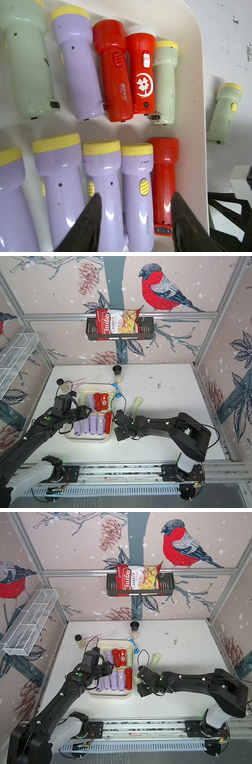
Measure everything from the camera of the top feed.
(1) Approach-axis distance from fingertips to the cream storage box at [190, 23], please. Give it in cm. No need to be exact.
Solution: approx. 20 cm
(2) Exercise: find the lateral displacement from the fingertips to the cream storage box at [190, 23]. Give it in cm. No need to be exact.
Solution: 8 cm to the right
